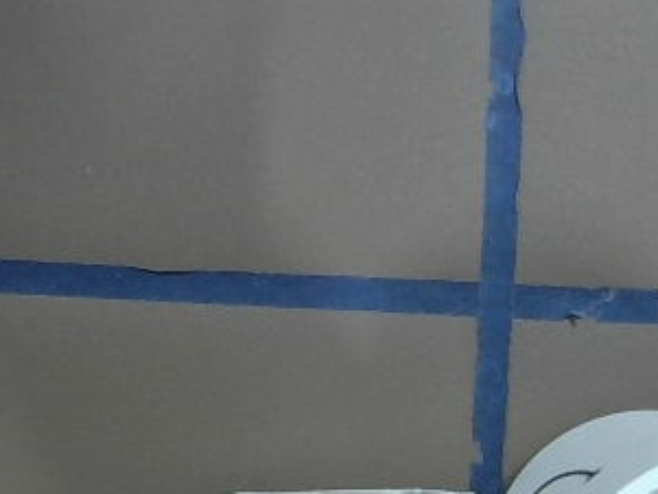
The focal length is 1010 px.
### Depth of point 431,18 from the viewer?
29.1cm

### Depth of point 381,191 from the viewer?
28.9cm

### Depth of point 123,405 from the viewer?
28.7cm

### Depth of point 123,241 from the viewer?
28.9cm

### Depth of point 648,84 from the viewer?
29.0cm

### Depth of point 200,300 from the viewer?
28.8cm

